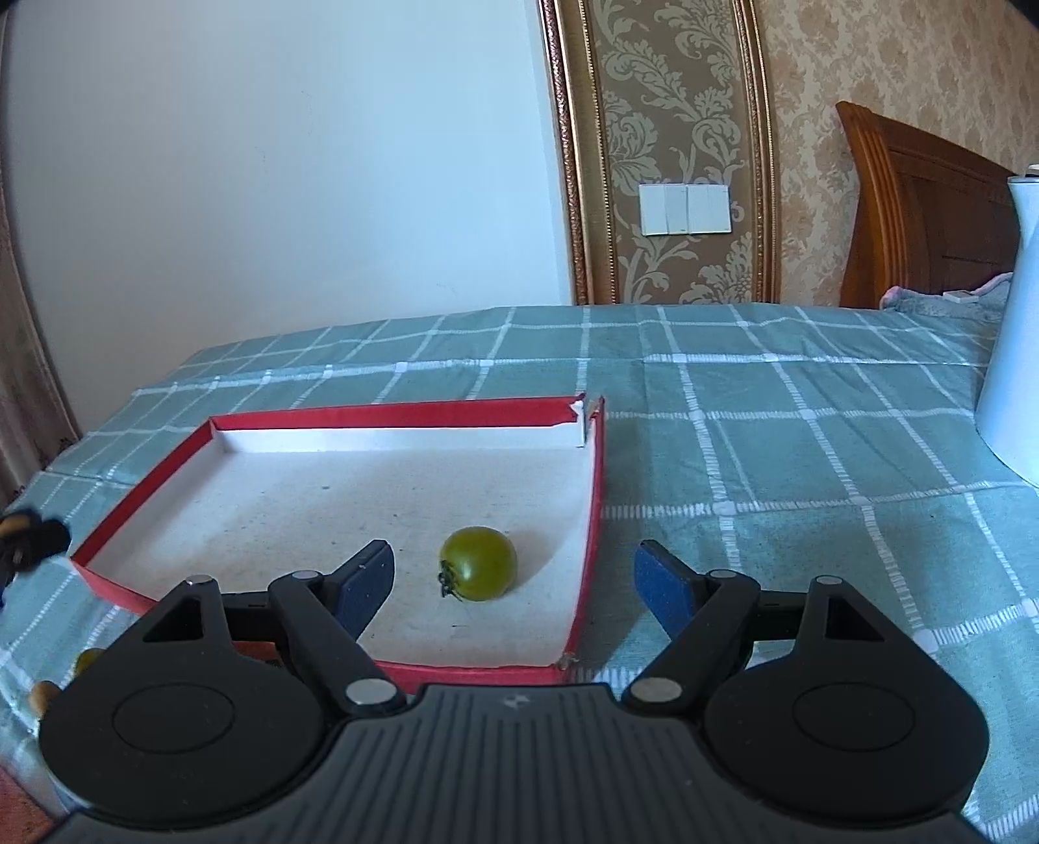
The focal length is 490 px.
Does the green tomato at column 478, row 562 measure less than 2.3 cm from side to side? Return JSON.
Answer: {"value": false}
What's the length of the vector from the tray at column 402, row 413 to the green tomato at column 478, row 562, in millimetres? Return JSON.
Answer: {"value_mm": 156}
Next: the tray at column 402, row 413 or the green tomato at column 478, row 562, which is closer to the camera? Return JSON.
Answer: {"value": "green tomato"}
